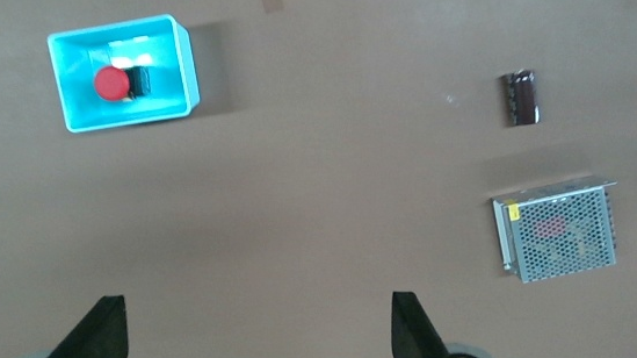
how wide the red button at column 113, row 81 is?
The red button at column 113, row 81 is approximately 1.5 inches in width.
How far does the camera sit from the red button at column 113, row 81?
The camera is separated from the red button at column 113, row 81 by 19.1 inches.
